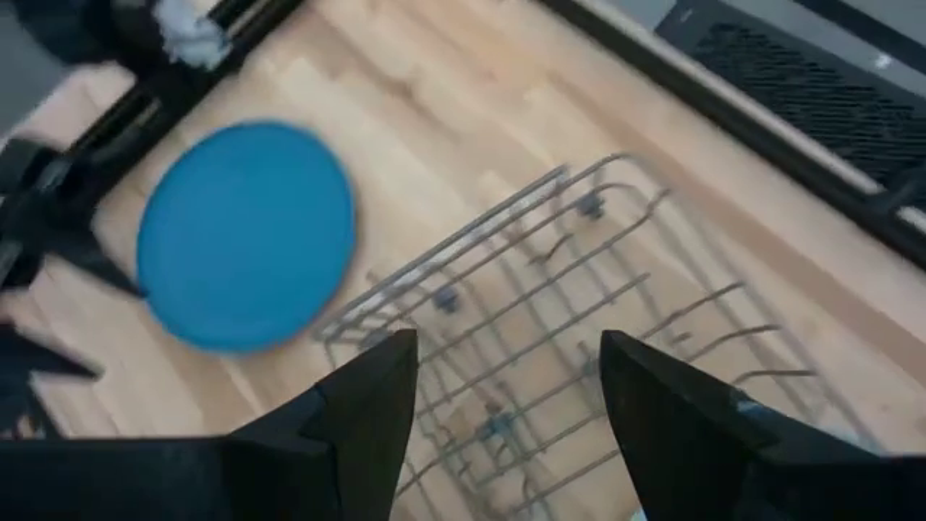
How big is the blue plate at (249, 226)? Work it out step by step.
Physical size ≈ 25.6 cm
Edges: (162, 322), (330, 153)
Size in the image = √((330 − 162)² + (322 − 153)²) = 238 px
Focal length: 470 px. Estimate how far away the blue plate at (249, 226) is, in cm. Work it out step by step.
Depth = focal length × physical size ÷ size in the image = 470 × 25.6 ÷ 238 = 50.6 cm
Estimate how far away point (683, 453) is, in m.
0.07
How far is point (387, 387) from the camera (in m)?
0.08
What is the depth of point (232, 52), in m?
0.56
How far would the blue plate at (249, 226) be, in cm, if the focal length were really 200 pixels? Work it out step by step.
Depth = focal length × physical size ÷ size in the image = 200 × 25.6 ÷ 238 = 21.5 cm
